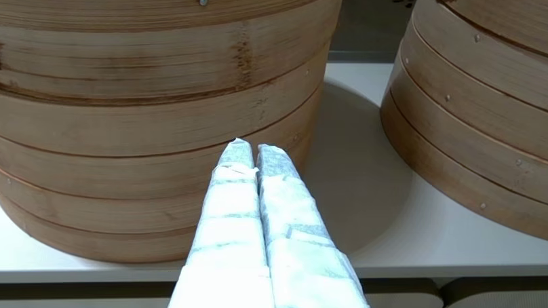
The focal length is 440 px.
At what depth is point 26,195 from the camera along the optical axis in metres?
0.264

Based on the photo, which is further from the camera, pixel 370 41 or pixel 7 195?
pixel 370 41

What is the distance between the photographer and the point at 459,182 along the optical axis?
361 millimetres

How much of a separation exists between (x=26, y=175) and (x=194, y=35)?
14.0 centimetres

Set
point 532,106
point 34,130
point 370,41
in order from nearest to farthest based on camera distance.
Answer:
point 34,130
point 532,106
point 370,41

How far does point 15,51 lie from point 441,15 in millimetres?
276

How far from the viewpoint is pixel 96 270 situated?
0.940ft

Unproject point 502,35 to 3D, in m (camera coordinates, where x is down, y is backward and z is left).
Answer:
(-0.073, -0.296, -0.139)

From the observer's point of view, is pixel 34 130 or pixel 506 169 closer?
pixel 34 130

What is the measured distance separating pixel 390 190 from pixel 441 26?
0.127m

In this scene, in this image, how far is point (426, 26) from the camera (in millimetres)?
346

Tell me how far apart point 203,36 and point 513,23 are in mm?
196

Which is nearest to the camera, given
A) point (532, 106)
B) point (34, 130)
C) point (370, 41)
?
point (34, 130)

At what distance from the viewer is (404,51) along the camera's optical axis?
0.383m

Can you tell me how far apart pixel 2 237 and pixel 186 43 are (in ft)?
0.687

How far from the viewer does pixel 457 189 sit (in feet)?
1.195

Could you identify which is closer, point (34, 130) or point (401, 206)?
point (34, 130)

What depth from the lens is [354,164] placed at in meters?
0.384

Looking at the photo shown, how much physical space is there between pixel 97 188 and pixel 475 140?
10.40 inches

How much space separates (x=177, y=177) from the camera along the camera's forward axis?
0.843ft

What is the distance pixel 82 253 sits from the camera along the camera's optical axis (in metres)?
0.289

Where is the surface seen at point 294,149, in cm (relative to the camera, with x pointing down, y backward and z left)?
(-0.3, -31.3, -1.3)

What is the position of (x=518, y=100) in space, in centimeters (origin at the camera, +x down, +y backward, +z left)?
(-3.4, -30.8, -15.6)
